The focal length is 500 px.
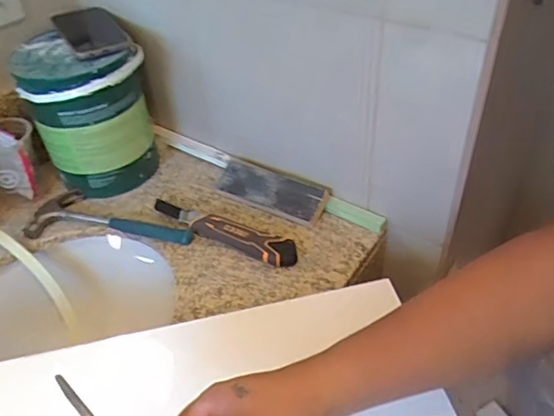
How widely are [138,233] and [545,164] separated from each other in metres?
0.947

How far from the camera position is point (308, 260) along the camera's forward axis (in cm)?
68.7

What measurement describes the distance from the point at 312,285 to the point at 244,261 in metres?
0.102

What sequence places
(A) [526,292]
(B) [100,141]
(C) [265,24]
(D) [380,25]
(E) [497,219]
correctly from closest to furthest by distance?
(A) [526,292] < (D) [380,25] < (C) [265,24] < (B) [100,141] < (E) [497,219]

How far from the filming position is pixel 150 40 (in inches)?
32.18

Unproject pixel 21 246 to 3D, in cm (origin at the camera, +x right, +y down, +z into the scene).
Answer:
(-36.9, 5.5, 73.4)

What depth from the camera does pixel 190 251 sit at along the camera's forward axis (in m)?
0.714

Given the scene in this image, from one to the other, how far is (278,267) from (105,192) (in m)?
0.332

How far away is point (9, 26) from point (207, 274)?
498mm

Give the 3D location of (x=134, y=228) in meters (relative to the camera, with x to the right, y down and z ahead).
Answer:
(-0.210, 0.030, 0.743)

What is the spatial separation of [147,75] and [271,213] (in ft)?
1.156

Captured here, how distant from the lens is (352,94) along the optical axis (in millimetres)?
719

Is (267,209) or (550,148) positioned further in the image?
(550,148)

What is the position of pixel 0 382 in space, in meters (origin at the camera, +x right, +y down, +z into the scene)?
(-0.296, 0.187, 0.550)

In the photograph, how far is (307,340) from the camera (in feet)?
1.888

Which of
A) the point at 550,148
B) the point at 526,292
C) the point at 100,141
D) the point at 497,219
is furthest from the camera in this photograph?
the point at 497,219

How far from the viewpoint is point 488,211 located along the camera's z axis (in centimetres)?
127.0

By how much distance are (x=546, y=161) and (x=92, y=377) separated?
3.494ft

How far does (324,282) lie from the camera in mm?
655

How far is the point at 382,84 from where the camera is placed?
67.1 centimetres

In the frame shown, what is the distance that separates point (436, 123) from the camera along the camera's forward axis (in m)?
0.748

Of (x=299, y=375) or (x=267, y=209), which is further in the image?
(x=267, y=209)

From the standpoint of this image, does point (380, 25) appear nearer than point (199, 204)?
Yes
